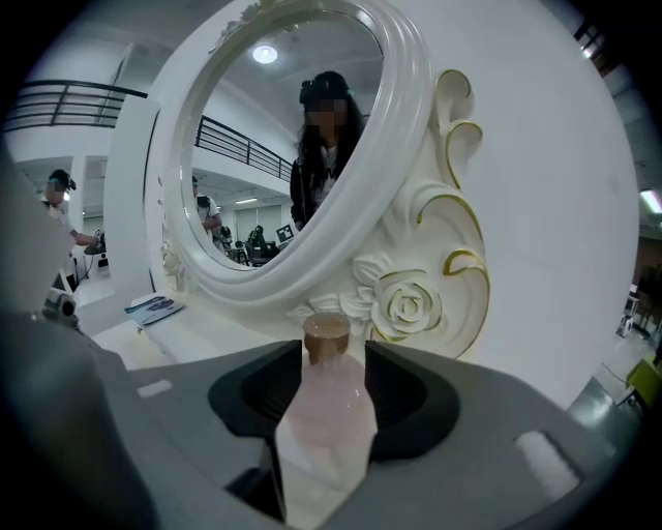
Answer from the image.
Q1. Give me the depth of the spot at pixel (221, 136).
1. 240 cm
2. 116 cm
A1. 1. 240 cm

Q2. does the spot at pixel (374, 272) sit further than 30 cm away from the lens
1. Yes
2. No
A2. 2. No

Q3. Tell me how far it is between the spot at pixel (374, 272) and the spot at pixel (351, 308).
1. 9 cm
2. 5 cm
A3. 2. 5 cm

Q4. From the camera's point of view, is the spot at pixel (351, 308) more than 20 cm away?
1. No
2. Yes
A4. 1. No

